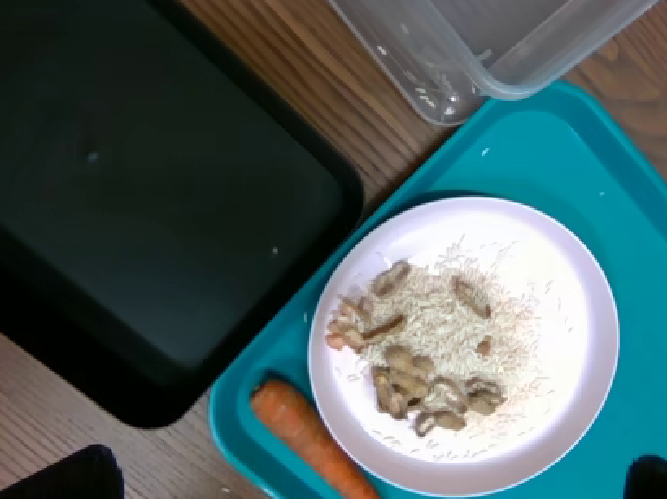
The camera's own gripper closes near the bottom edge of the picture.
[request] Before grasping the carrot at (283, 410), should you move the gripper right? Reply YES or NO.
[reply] NO
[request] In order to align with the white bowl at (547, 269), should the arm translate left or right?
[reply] right
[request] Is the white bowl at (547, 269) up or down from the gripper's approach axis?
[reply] down
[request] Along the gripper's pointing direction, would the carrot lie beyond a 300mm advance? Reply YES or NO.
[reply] NO
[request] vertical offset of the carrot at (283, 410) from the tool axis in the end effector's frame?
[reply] down: 126mm
